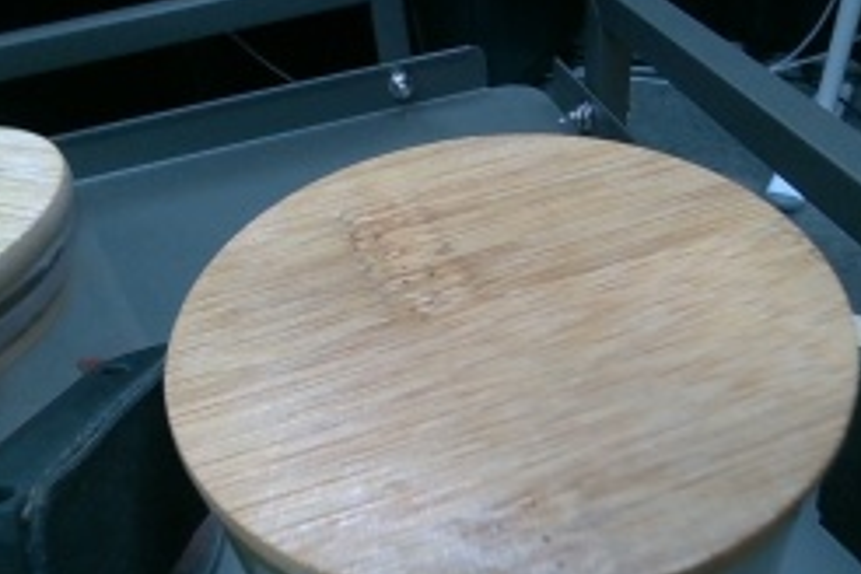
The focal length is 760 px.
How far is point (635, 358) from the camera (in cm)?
6.9
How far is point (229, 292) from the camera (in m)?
0.082
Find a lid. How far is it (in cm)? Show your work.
Pixel: (512, 365)
Opposite edges: (169, 383), (855, 383)
Size in the image = 855 − 169 = 686 px
True size ≈ 6.2 cm
Distance from the camera = focal length × true size ÷ size in the image = 760 × 6.2 ÷ 686 = 6.9 cm
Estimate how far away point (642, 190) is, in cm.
8.9
